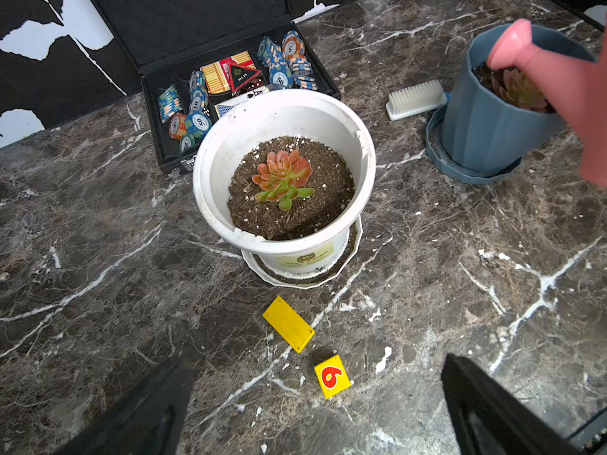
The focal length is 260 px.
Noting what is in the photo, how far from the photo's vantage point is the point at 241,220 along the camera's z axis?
27.1cm

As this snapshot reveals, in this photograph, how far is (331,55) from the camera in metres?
0.48

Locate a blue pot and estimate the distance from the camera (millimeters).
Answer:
(484, 124), 283 millimeters

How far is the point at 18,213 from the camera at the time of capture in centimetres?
42.5

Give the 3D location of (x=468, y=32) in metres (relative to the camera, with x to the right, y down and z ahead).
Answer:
(0.313, -0.346, 0.473)

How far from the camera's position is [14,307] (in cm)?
37.0

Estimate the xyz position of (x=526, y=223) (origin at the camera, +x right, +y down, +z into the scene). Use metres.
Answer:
(0.294, -0.005, 0.334)

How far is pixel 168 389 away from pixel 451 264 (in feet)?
1.09

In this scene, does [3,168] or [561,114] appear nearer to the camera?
[561,114]

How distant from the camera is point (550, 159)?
363 mm

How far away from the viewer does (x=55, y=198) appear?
0.43 meters

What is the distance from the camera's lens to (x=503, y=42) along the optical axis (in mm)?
236

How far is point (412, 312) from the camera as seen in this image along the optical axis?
311mm

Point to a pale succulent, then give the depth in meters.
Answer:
(519,89), 0.285 meters

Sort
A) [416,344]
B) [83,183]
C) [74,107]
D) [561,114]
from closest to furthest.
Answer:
[561,114], [416,344], [83,183], [74,107]

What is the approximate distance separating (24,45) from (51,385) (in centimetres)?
45.7

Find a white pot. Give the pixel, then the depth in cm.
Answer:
(214, 172), 25.7 cm

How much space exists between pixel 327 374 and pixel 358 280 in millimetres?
107

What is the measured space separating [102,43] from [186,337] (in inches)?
18.52

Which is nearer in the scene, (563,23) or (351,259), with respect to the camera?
(351,259)
